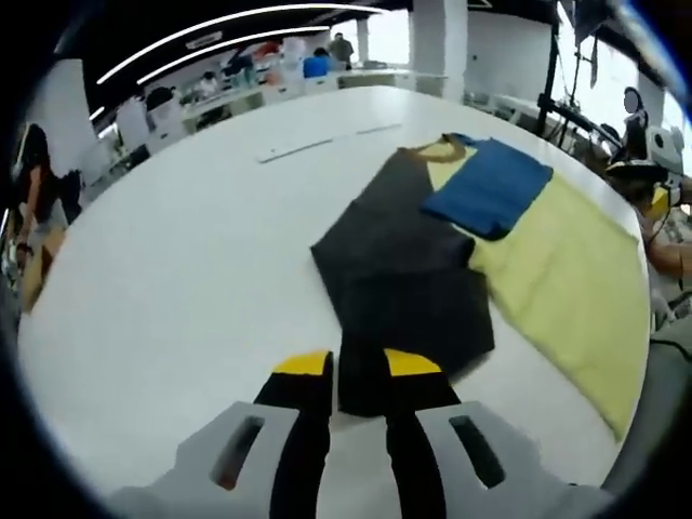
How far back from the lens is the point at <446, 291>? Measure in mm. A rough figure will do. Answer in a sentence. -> It's roughly 126 mm from the lens.
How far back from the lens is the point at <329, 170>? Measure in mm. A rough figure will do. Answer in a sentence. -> It's roughly 279 mm from the lens.
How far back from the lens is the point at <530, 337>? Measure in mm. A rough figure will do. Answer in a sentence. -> It's roughly 123 mm from the lens.
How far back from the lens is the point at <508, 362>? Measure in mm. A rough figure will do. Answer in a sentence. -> It's roughly 116 mm from the lens.
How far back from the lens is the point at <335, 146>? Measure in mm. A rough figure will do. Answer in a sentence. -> It's roughly 337 mm from the lens.
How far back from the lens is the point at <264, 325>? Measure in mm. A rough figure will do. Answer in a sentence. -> It's roughly 142 mm from the lens.
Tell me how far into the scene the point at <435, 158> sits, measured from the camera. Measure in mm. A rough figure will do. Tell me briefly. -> Around 289 mm.
